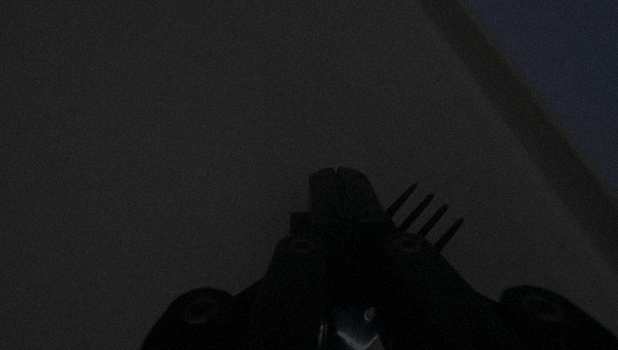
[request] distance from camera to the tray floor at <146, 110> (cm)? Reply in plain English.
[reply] Looking through the camera, the tray floor at <146, 110> is about 13.4 centimetres away.
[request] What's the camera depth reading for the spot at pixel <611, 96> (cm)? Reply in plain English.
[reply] The picture puts the spot at pixel <611, 96> at a depth of 14.1 centimetres.
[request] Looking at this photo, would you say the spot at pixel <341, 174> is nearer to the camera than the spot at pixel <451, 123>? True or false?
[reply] True
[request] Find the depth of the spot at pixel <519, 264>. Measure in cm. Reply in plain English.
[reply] The picture puts the spot at pixel <519, 264> at a depth of 11.1 centimetres.
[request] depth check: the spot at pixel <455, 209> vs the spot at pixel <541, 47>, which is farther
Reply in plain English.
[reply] Between the spot at pixel <455, 209> and the spot at pixel <541, 47>, the object deeper in the scene is the spot at pixel <541, 47>.
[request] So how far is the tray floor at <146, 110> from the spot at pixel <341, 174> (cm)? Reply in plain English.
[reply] A straight line from the tray floor at <146, 110> to the spot at pixel <341, 174> would be 9.1 centimetres long.
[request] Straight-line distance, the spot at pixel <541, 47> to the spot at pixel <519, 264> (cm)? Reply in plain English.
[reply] distance from the spot at pixel <541, 47> to the spot at pixel <519, 264> is roughly 10.8 centimetres
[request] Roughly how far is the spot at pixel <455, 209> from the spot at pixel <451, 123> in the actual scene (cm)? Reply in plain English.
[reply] The spot at pixel <455, 209> and the spot at pixel <451, 123> sit about 3.7 centimetres from each other.
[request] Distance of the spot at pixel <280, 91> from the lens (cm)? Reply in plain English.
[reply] From the look of it, the spot at pixel <280, 91> is 13.8 centimetres from the camera.
